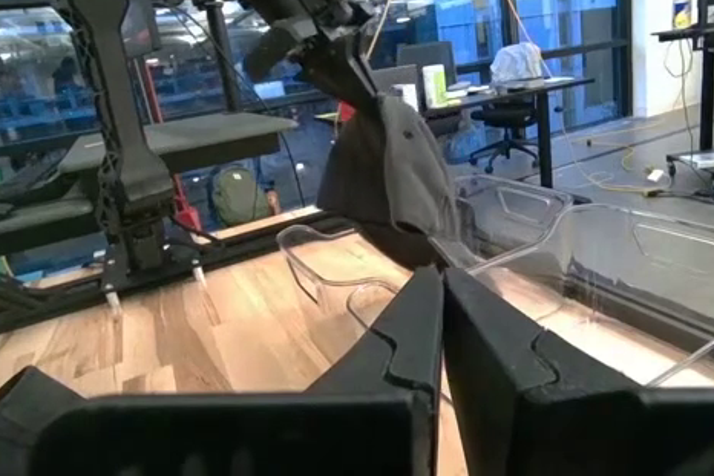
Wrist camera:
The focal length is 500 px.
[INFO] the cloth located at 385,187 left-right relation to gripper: left
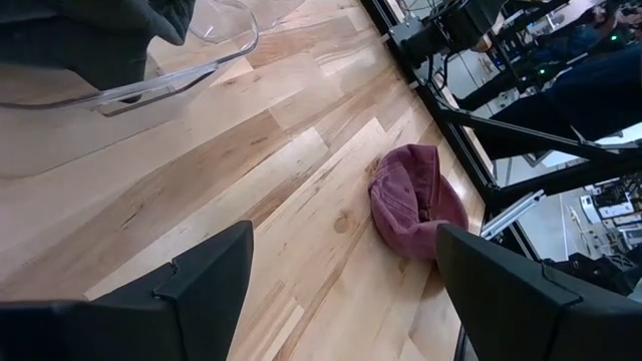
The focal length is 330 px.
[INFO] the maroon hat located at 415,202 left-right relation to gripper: right
